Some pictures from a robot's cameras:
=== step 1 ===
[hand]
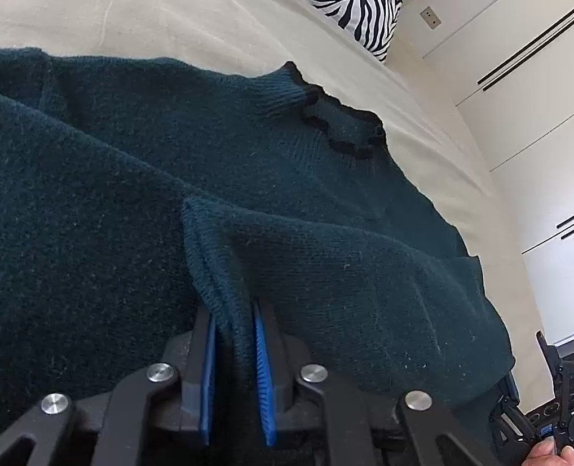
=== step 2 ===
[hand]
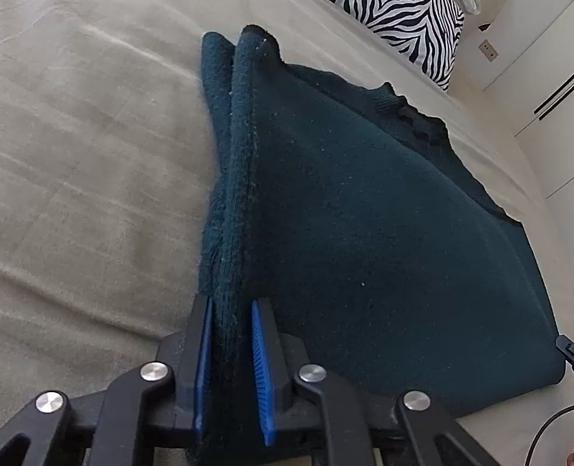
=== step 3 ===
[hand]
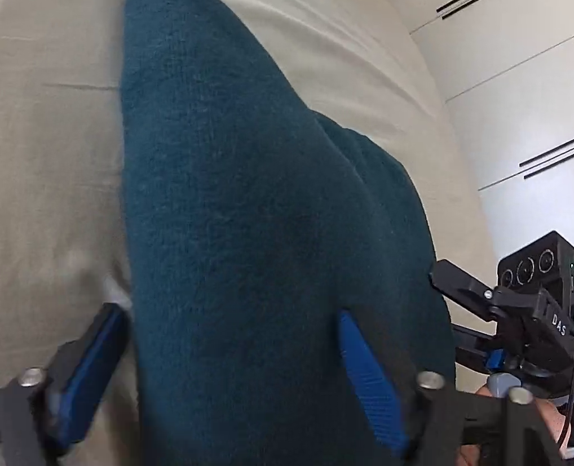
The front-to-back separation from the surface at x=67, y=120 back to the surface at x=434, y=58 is 61.8 inches.
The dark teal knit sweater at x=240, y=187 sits 4.0 inches from the camera.
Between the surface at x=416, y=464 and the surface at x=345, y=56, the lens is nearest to the surface at x=416, y=464.
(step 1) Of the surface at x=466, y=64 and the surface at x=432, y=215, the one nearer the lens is the surface at x=432, y=215.
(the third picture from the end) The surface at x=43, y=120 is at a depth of 3.4 inches.
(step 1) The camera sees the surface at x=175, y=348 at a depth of 3.5 inches.
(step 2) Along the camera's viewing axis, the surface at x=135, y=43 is 6.7 inches out.
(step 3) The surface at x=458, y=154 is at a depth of 29.6 inches.
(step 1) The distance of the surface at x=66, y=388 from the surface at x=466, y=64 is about 98.2 inches.
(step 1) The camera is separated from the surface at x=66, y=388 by 2.8 inches.
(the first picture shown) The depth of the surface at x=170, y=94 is 5.7 inches.
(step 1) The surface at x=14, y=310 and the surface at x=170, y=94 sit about 4.6 inches from each other.
